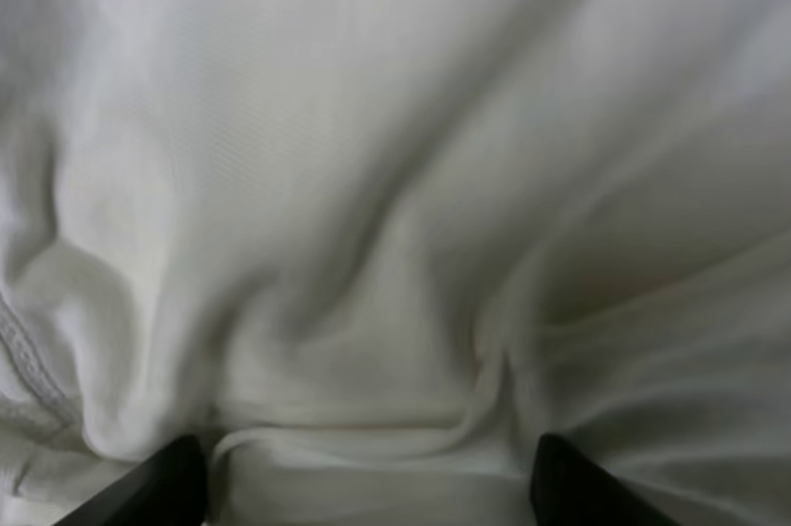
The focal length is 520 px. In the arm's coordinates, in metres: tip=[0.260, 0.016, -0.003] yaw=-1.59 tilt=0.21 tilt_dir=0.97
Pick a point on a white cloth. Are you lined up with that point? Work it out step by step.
White cloth: at (370, 231)
Going straight down, the gripper lands at: (376, 436)
Offset right in the picture ≈ -0.002 m
Offset up in the picture ≈ 0.041 m
Picture right, in the arm's axes = (cos(yaw), sin(yaw)) = (cos(-1.59), sin(-1.59)) = (-0.019, -1.000)
Picture up, in the arm's axes = (-sin(yaw), cos(yaw)) = (1.000, -0.019)
Move = offset right × picture right + offset up × picture up = -0.002 × (-0.019, -1.000) + 0.041 × (1.000, -0.019) = (0.041, 0.001) m
Goal = tip + move = (0.260, 0.016) + (0.041, 0.001) = (0.301, 0.017) m
Length of the move = √(0.041² + 0.001²) = 0.041 m
Lined up (within 0.02 m)? 0.041 ≥ 0.02, so no
